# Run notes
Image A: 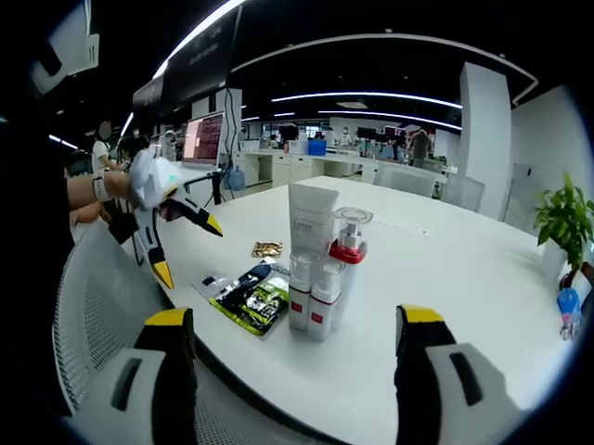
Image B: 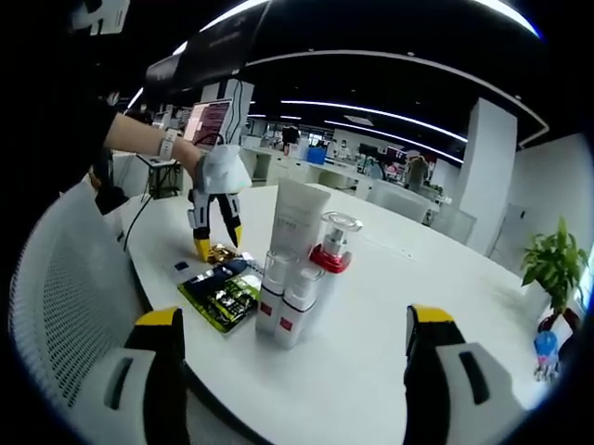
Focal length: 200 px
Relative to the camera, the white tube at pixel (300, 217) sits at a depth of 0.20 m.
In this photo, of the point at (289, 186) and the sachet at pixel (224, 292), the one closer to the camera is the point at (289, 186).
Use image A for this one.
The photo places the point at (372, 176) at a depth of 2.31 m.
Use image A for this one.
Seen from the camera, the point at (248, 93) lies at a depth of 4.69 m.
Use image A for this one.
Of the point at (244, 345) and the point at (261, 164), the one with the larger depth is the point at (261, 164).
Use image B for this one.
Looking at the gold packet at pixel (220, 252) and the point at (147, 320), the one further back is the gold packet at pixel (220, 252).
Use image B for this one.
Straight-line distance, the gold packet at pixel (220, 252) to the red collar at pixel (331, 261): 0.26 m.
